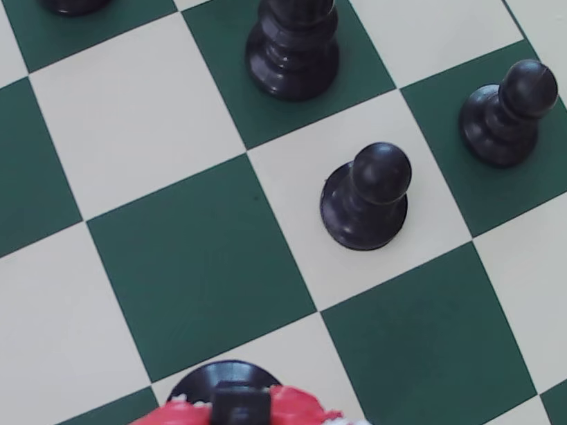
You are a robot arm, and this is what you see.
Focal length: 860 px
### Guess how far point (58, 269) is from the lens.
Around 17.6 cm.

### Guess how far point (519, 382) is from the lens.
Around 17.5 cm.

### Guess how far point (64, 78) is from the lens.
Around 18.7 cm.

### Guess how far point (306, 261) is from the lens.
Around 18.0 cm.

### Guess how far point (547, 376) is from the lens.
Around 17.6 cm.

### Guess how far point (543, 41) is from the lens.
Around 19.6 cm.

